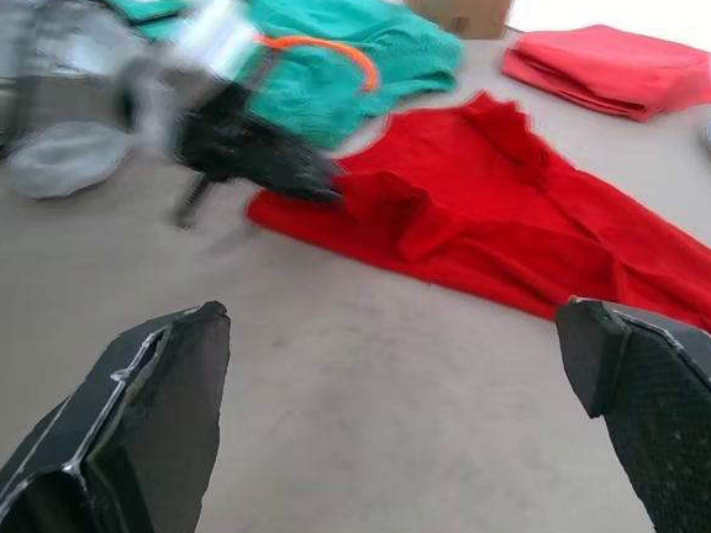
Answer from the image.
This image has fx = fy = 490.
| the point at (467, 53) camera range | 581 mm |
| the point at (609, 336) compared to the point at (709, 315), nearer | the point at (609, 336) |
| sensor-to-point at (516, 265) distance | 290 mm |
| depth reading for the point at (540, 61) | 557 mm |
